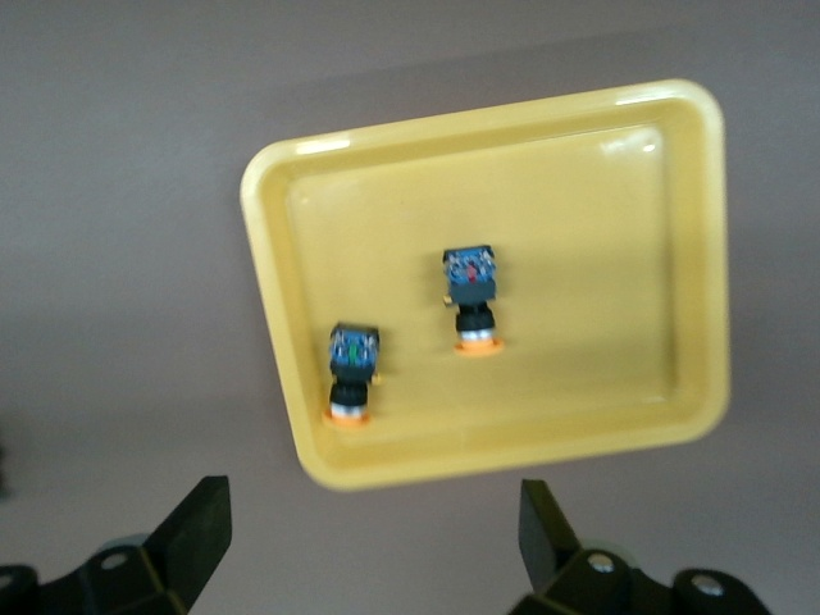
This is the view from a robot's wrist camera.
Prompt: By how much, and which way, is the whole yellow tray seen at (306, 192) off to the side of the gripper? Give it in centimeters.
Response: left: 6.7

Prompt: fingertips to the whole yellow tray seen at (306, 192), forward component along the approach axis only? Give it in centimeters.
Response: 22.6

